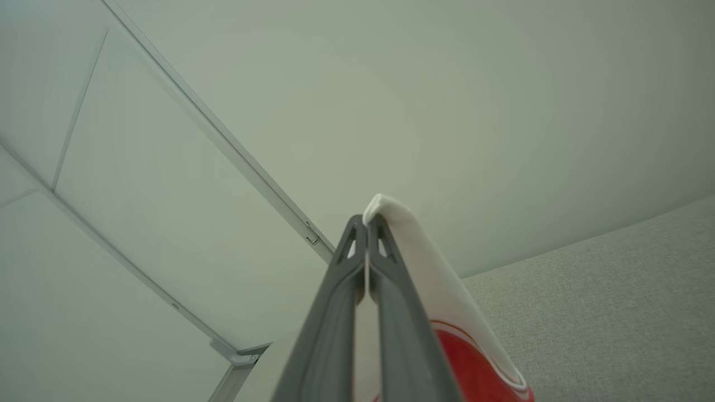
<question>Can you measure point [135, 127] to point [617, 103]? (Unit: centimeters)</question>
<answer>About 104.3 centimeters.</answer>
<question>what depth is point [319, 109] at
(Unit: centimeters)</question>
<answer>About 56.7 centimeters.</answer>
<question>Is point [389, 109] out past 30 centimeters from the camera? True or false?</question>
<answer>True.</answer>
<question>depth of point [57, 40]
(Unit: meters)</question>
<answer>About 0.638 meters.</answer>
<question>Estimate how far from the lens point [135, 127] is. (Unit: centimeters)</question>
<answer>About 71.1 centimeters.</answer>
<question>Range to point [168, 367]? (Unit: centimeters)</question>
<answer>About 104.7 centimeters.</answer>
